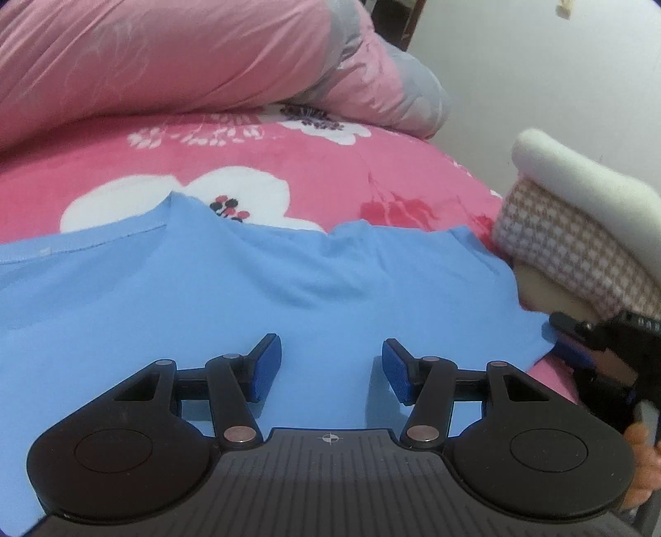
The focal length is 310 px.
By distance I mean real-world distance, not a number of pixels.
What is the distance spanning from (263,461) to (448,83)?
1665mm

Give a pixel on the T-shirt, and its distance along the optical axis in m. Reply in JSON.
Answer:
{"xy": [207, 298], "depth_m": 0.156}

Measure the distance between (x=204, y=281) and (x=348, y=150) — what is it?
32.4 centimetres

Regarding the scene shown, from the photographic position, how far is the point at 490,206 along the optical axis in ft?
1.486

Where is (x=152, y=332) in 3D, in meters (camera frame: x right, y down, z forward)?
(-0.087, 0.030, 0.130)

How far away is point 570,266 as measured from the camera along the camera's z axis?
0.715 feet

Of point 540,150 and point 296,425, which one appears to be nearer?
point 296,425

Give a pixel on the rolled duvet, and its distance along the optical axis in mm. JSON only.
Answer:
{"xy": [186, 54], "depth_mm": 252}

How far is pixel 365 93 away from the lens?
1.735 ft

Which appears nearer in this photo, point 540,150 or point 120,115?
point 540,150

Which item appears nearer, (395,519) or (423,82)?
(395,519)

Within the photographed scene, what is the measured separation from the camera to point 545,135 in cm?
21.1

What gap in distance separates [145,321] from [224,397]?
0.085 m

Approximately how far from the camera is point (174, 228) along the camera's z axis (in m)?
0.186

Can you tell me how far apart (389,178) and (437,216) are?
0.082 meters

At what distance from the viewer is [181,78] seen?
0.277 meters

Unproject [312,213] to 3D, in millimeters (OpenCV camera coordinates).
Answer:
(-16, -50, 263)

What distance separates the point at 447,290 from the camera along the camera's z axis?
0.236m

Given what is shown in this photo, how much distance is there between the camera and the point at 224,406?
0.073 meters

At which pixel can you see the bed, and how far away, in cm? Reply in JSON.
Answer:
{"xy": [289, 165], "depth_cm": 32.0}
